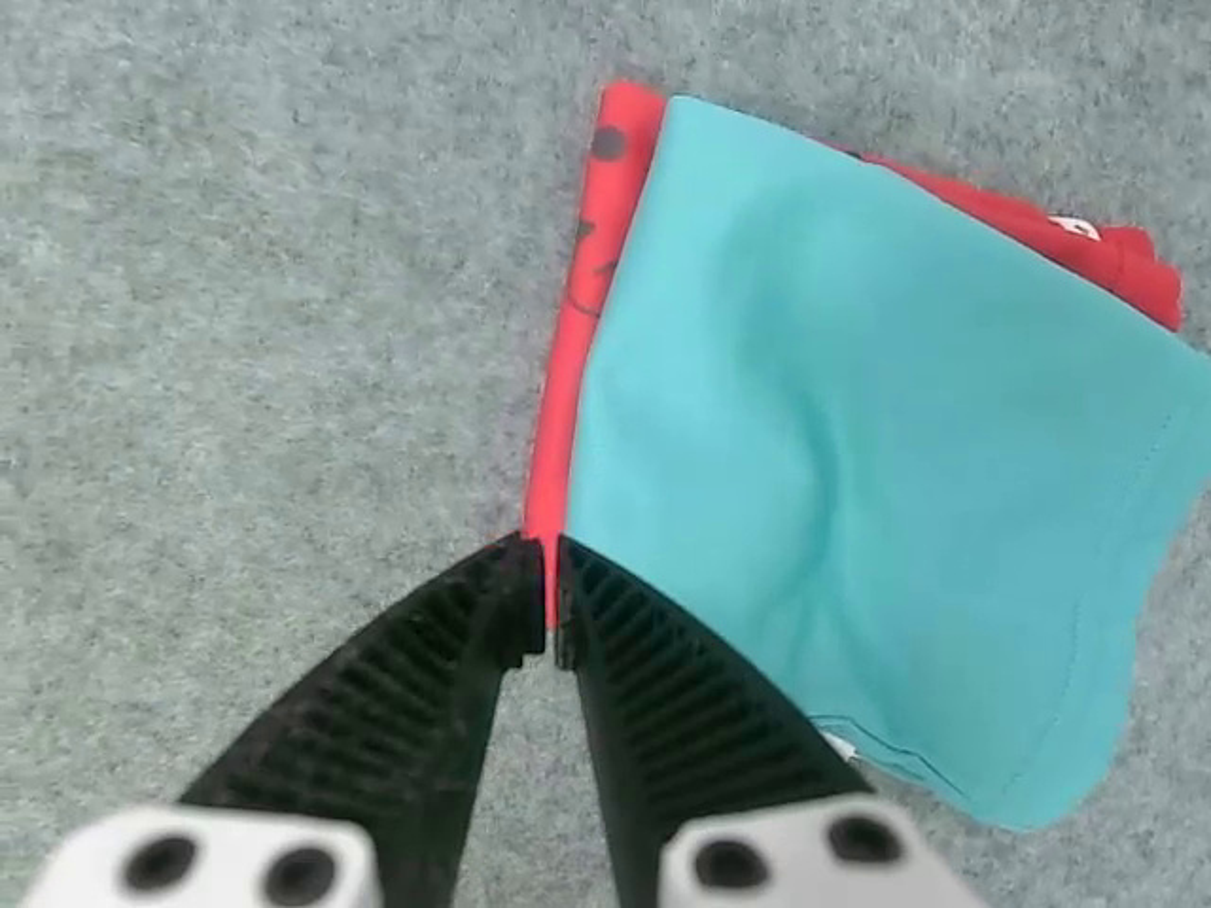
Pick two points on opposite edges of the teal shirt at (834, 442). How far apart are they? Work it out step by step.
Actual size ≈ 15.8 cm
Opposite edges: (603, 321), (1140, 603)
Size in pixels = √((1140 − 603)² + (603 − 321)²) = 607 px
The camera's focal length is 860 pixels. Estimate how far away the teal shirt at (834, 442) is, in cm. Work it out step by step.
Depth = focal length × actual size / size in pixels = 860 × 15.8 / 607 = 22.4 cm
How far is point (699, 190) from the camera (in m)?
0.206
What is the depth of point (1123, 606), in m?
0.225
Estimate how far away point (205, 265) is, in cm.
23.3
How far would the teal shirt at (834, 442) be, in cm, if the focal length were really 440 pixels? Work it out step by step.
Depth = focal length × actual size / size in pixels = 440 × 15.8 / 607 = 11.5 cm
